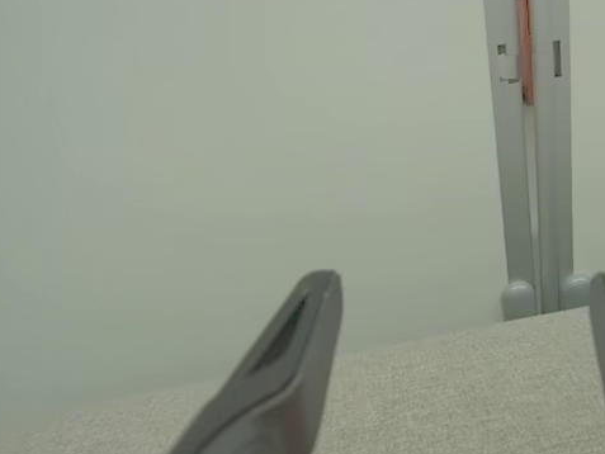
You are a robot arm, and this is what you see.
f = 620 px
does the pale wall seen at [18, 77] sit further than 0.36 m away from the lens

yep

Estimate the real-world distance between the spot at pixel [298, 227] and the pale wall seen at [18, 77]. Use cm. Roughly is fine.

28 cm

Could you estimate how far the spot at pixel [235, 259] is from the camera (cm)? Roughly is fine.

68 cm

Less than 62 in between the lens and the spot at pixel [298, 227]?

yep

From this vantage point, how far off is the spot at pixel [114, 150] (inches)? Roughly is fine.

25 in

